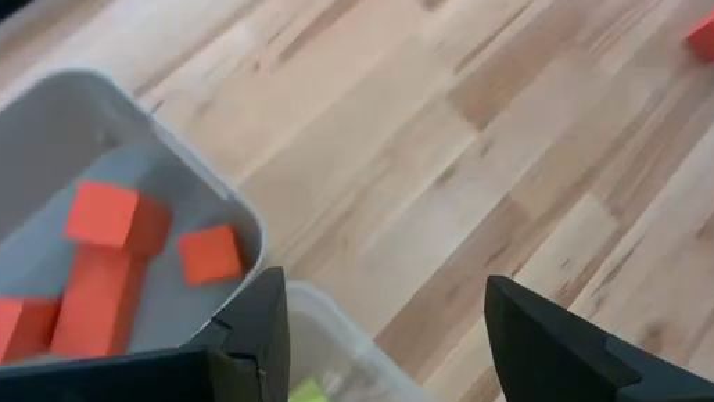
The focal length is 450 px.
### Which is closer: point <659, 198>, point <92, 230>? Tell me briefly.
Point <92, 230> is the nearer one.

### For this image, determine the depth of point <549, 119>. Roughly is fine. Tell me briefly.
Looks like 342 mm.

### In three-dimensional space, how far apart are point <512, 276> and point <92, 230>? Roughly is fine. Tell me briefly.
It comes to 260 mm.

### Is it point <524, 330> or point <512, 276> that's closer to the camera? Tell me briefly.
Looks like point <524, 330>.

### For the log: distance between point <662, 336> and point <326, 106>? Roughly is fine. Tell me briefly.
Around 298 mm.

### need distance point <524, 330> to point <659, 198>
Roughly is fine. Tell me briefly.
Somewhere around 331 mm.

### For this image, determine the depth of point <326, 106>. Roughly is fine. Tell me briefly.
324 mm from the camera.

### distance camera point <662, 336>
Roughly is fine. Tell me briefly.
Roughly 314 mm.

